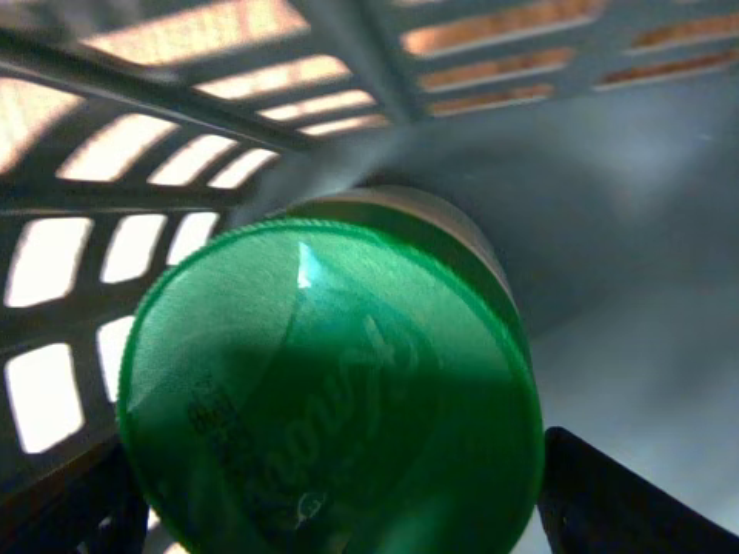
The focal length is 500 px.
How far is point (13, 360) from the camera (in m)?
0.10
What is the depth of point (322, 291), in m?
0.07
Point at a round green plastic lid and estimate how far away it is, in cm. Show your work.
Location: (330, 413)
Edges: (120, 386), (533, 386)
Apparent size = 533 - 120 = 413 px
True size ~ 6.3 cm
Depth = focal length * true size / apparent size = 500 * 6.3 / 413 = 7.6 cm
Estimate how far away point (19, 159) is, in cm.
7.8
